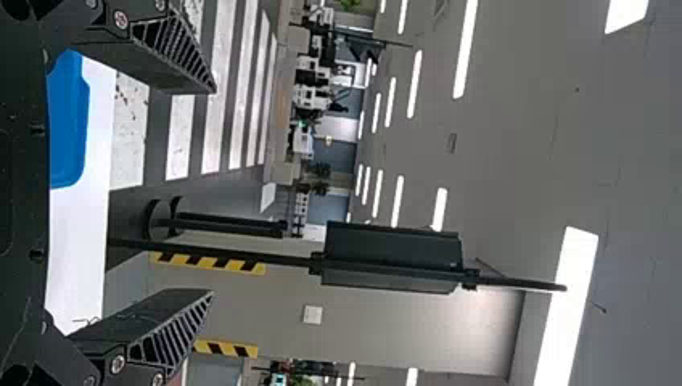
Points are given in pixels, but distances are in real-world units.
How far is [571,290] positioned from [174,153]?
112.20 inches

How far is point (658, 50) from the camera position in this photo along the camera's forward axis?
1.736 meters

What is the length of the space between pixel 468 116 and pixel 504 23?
101.8cm

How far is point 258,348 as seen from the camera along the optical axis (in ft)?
8.206

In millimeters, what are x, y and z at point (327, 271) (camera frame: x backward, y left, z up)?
(-1761, 71, -402)

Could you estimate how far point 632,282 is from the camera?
1698 mm

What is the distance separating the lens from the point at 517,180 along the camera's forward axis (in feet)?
9.466

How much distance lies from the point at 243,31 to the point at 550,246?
12.405 ft

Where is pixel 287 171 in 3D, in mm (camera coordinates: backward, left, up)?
(-7223, 1123, 422)

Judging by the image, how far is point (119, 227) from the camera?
199.2 cm

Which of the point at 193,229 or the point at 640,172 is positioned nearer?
the point at 640,172

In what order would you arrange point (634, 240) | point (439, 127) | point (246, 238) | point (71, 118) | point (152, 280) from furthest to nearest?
point (439, 127) > point (246, 238) > point (152, 280) > point (634, 240) > point (71, 118)

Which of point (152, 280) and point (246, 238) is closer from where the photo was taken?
point (152, 280)

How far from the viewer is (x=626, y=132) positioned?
1.858m

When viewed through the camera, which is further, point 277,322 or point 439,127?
point 439,127

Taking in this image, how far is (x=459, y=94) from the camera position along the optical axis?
442.4cm

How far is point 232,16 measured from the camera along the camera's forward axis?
3.493 m

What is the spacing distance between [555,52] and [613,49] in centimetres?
58.8

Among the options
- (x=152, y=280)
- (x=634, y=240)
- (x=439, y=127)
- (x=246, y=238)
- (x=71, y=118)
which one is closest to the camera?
(x=71, y=118)

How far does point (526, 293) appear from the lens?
8.320 feet

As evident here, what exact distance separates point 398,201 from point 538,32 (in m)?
4.276

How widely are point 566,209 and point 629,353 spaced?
0.879 m

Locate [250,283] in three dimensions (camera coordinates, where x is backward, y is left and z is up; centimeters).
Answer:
(-245.3, 64.4, -65.2)
